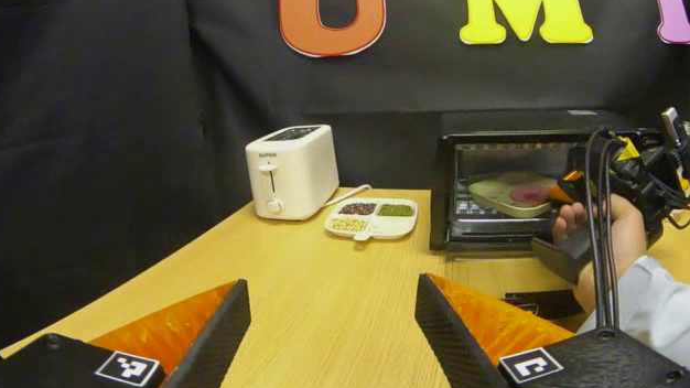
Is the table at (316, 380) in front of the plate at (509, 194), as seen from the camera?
yes
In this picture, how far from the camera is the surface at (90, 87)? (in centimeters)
56 centimeters
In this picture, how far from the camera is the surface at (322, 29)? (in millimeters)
719 millimeters
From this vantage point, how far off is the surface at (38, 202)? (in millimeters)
516 millimeters
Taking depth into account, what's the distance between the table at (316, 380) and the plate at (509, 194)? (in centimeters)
39 centimeters
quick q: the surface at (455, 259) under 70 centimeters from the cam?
yes
